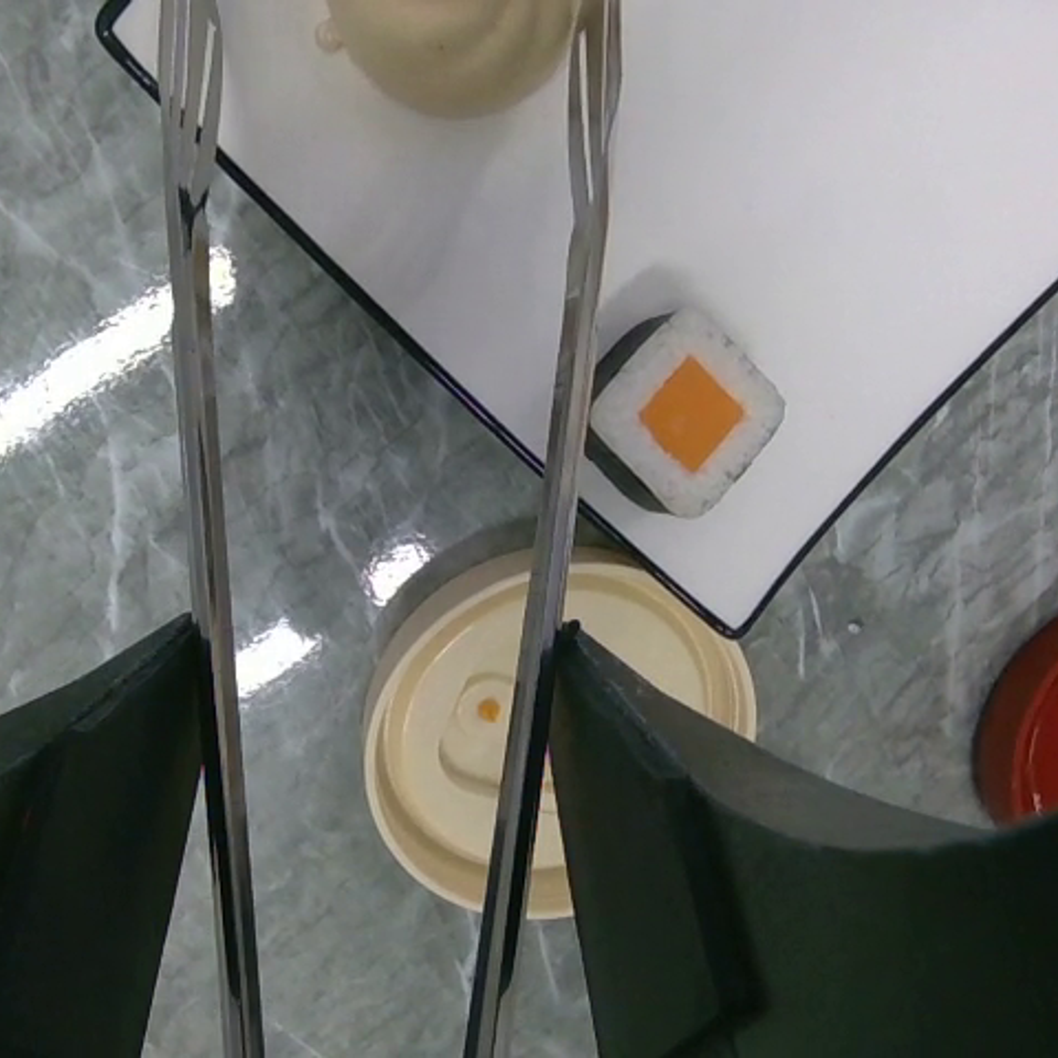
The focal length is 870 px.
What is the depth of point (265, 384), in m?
0.226
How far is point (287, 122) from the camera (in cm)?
19.1
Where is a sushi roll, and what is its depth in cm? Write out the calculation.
Position in the image: (688, 413)
Endpoints: (610, 350), (738, 478)
Size in the image = √((738 - 610)² + (478 - 350)²) = 181 px
Real size ≈ 4.4 cm
Depth = focal length · real size / size in the image = 870 · 4.4 / 181 = 21.1 cm
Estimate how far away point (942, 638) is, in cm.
27.9
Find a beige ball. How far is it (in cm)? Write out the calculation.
Position in the image: (448, 56)
Endpoints: (351, 59), (563, 59)
Size in the image = 563 - 351 = 212 px
Real size ≈ 4.5 cm
Depth = focal length · real size / size in the image = 870 · 4.5 / 212 = 18.5 cm
